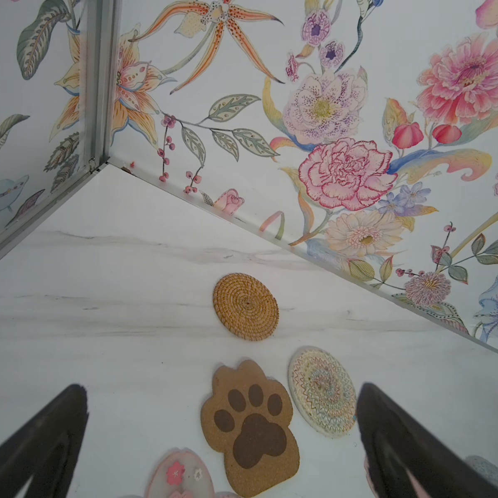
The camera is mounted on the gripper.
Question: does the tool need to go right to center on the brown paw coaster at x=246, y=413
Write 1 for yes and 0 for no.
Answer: 1

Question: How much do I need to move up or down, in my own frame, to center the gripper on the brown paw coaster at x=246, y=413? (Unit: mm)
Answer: Moving 222 mm down aligns it.

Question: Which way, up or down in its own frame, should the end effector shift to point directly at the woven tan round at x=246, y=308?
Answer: It's down in the gripper's frame.

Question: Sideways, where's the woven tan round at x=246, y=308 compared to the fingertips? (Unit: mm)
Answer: From here, 41 mm to the right.

